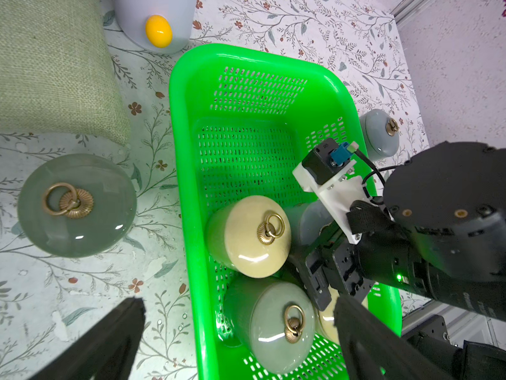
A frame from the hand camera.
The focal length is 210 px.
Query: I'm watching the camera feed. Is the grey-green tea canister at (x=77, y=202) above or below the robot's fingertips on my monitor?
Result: above
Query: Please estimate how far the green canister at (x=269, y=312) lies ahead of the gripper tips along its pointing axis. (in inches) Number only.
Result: 3
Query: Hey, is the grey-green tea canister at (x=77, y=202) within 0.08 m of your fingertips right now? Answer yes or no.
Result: no
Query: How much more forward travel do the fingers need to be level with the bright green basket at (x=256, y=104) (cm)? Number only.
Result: 28
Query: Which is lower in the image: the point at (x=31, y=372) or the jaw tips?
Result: the point at (x=31, y=372)
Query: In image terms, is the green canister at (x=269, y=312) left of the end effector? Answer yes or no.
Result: no
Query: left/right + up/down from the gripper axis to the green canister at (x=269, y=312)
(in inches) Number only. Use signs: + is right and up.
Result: [1, -4]
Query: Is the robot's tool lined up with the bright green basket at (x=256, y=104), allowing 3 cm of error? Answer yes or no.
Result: no
